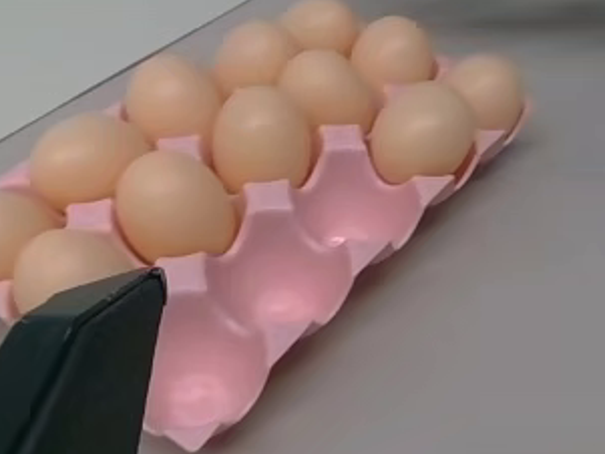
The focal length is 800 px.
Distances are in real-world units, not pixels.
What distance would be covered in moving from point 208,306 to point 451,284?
0.327ft

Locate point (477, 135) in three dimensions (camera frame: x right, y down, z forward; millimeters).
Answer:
(72, -38, 324)

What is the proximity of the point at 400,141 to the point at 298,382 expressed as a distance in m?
0.099

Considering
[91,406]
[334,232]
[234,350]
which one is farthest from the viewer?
[334,232]

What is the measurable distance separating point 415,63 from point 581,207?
9.8 centimetres

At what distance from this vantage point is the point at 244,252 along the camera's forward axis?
0.279m

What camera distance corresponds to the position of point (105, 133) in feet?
0.975

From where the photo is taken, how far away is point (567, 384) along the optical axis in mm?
266

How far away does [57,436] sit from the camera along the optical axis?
69 millimetres

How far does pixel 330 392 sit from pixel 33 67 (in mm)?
252

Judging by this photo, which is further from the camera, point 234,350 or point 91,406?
point 234,350

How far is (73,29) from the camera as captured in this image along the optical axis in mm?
448

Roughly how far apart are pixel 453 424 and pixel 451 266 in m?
0.077

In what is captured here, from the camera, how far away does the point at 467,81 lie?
1.102ft

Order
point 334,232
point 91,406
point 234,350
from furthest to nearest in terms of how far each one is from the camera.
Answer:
1. point 334,232
2. point 234,350
3. point 91,406

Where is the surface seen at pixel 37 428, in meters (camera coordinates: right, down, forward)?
(-0.022, 0.017, 0.066)

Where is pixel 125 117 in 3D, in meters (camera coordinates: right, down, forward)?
(-0.071, -0.044, 0.328)

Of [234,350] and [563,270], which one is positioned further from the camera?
[563,270]

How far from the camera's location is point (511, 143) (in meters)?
0.373

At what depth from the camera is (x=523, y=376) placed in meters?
0.269

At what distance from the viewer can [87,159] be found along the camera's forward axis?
28.8 centimetres

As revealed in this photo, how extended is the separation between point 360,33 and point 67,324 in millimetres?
320

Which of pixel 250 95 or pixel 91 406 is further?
pixel 250 95
